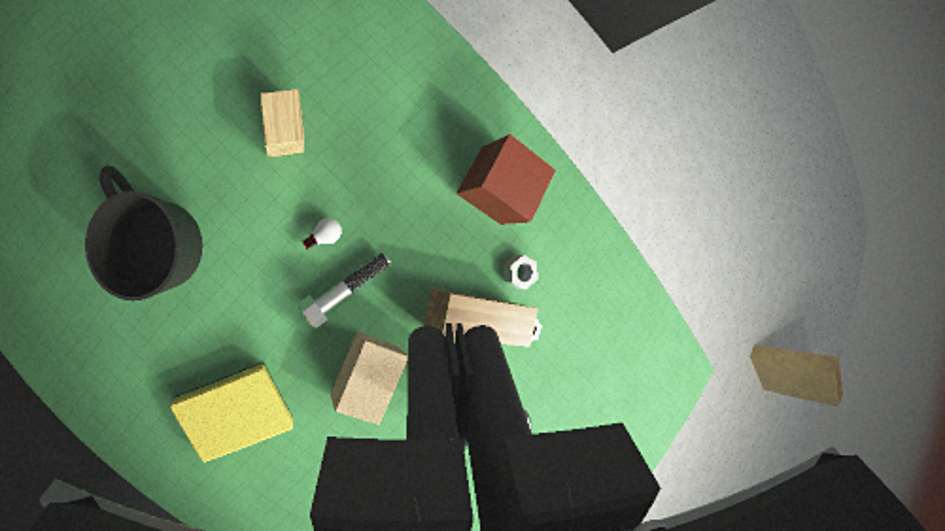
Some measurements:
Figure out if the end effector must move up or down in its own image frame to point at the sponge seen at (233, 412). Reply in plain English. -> In the wrist camera image, pointing straight at the sponge seen at (233, 412) requires the gripper to move down.
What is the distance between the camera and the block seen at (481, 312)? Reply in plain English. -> The camera is separated from the block seen at (481, 312) by 37.3 centimetres.
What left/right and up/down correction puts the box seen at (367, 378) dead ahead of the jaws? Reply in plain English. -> Aiming the tool tip at the box seen at (367, 378) without moving forward requires 5.1 centimetres to the left and 16.6 centimetres down.
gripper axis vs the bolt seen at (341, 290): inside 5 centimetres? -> nope
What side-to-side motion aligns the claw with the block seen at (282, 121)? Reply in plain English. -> In the left-right direction, the block seen at (282, 121) is displaced from the claw by 12.0 centimetres to the left.
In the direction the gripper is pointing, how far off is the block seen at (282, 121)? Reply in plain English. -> Along the tool axis, the block seen at (282, 121) sits beyond the tool tip by 25.6 centimetres.
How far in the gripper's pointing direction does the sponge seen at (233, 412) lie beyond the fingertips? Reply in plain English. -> Measured along the approach axis, the fingertips are short of the sponge seen at (233, 412) by 18.2 centimetres.
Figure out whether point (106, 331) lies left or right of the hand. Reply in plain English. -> To reach point (106, 331), the hand has to go left.
